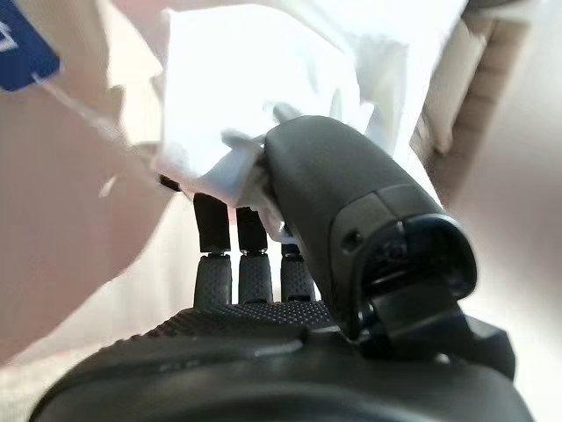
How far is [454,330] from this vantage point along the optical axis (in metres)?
0.049

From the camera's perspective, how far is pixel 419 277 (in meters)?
0.055

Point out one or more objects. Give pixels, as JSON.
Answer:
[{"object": "white cloth", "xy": [264, 98]}]

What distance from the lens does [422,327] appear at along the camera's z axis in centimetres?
4.8

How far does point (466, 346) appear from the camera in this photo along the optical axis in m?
0.050

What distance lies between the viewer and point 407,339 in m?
0.048

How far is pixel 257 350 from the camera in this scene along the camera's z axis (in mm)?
52
